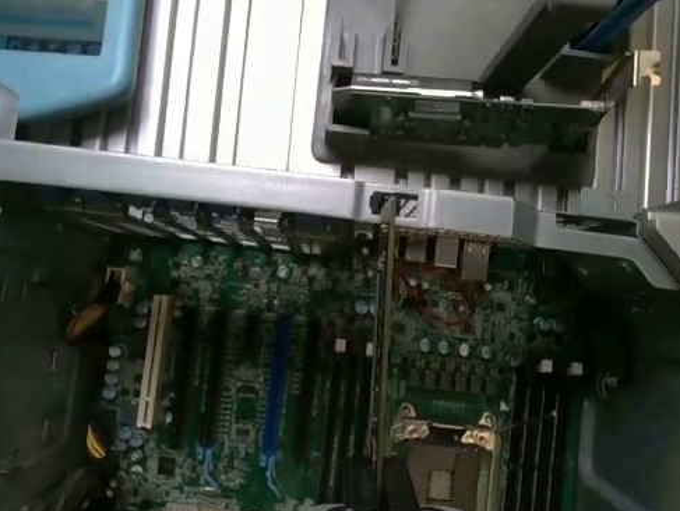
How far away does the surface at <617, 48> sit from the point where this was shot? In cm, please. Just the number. 37.5
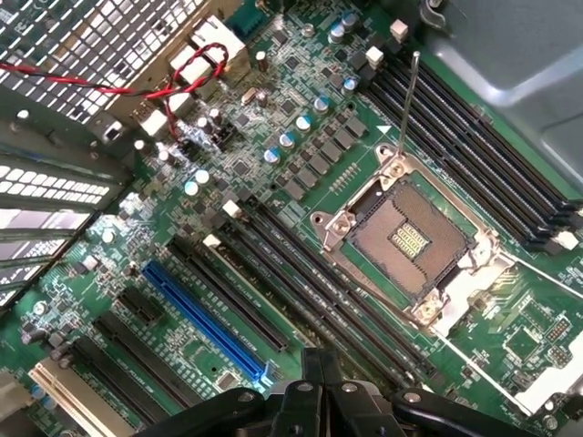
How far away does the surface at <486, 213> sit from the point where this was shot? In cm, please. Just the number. 21.2
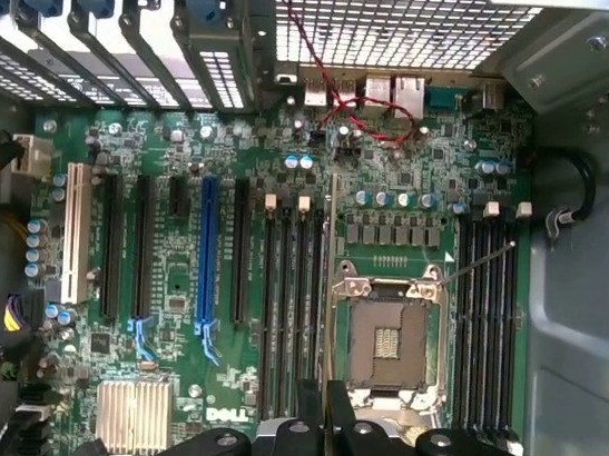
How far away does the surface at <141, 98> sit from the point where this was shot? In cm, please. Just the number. 25.8
